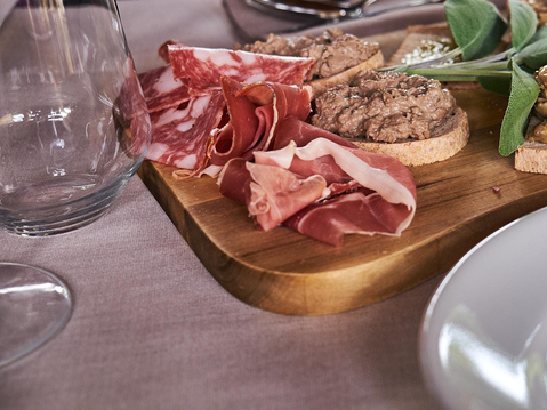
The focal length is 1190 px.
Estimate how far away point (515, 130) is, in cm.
56.5
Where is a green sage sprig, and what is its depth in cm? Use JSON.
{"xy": [521, 55], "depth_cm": 62.2}
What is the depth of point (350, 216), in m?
0.526
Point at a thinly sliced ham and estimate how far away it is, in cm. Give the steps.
Location: (331, 205)
Edge pixels: (219, 177), (416, 200)
Span in the image = √((416 − 219)² + (200 − 177)²) = 198 px
Actual span ≈ 8.9 cm
Depth = focal length × actual span / span in the image = 1190 × 8.9 / 198 = 53.5 cm
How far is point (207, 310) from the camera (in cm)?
50.5
